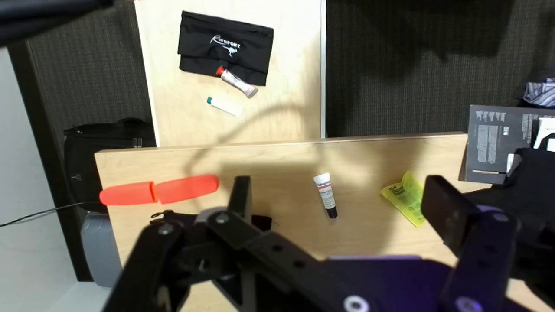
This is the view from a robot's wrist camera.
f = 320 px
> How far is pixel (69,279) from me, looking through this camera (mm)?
Roughly 1461 mm from the viewpoint.
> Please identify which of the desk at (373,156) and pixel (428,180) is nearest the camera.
pixel (428,180)
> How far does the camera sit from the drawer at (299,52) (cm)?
About 58.7 cm.
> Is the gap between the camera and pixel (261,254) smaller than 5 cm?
No.
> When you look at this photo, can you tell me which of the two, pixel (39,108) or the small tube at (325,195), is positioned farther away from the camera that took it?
I'd go with pixel (39,108).
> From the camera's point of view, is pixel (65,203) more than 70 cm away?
Yes.
